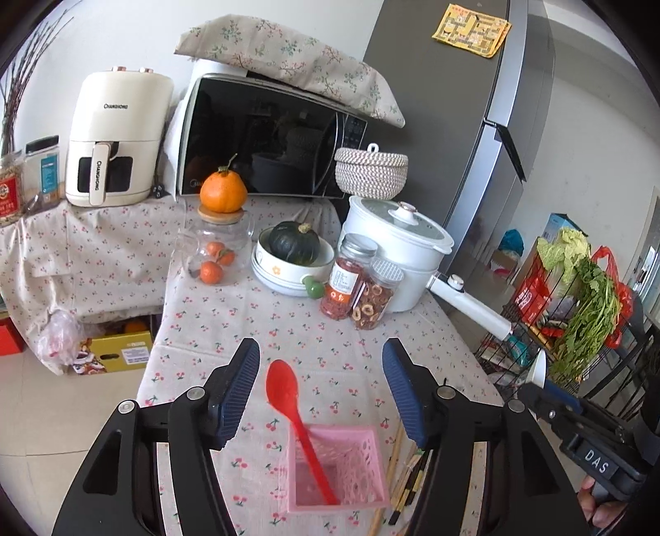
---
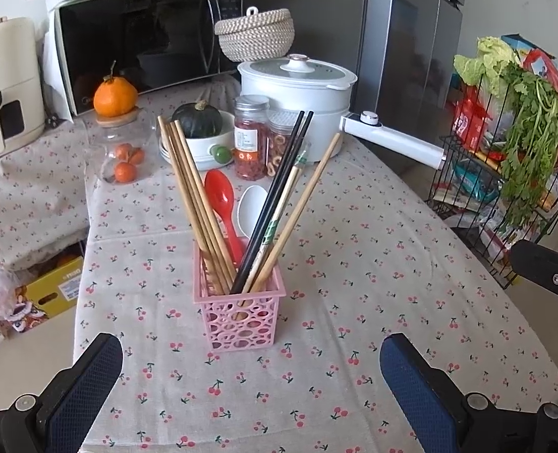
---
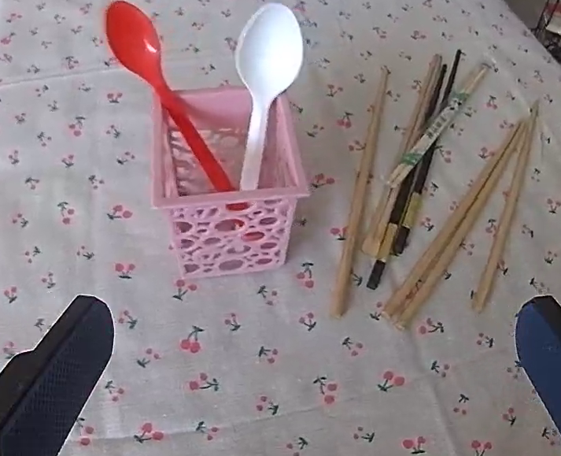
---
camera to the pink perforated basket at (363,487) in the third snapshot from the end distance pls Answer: Maybe 16.1 centimetres.
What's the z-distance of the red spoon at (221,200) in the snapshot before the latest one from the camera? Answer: The camera is 29.2 centimetres from the red spoon at (221,200) in the snapshot before the latest one.
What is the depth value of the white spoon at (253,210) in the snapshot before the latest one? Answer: 28.9 centimetres, roughly.
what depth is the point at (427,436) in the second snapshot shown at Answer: Maybe 6.7 centimetres.
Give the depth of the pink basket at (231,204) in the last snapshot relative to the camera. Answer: It's about 24.3 centimetres away.
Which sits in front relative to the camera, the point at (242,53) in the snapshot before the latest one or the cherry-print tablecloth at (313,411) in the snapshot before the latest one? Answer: Closer: the cherry-print tablecloth at (313,411) in the snapshot before the latest one
